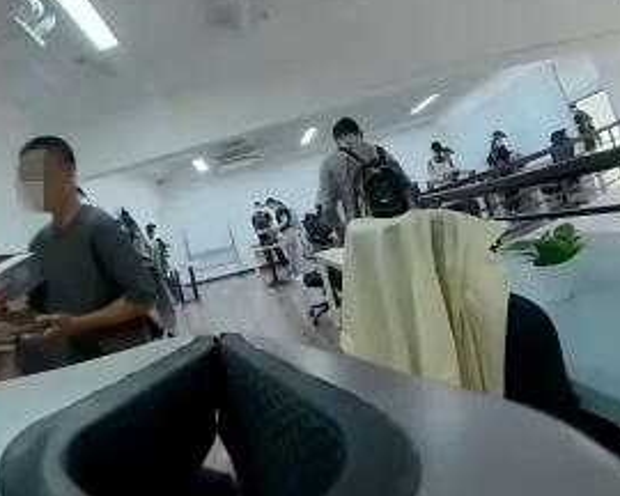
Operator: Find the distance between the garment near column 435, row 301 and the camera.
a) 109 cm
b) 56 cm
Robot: b)
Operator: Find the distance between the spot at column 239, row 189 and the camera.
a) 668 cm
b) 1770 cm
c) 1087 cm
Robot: a)
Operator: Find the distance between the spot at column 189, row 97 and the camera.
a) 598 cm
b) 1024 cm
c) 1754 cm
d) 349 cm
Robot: d)
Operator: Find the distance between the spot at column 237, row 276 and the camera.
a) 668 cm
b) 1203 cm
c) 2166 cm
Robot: a)
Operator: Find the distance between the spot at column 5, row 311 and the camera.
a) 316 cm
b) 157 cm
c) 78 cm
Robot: c)
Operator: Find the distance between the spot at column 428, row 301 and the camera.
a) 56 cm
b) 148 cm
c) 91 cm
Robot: a)
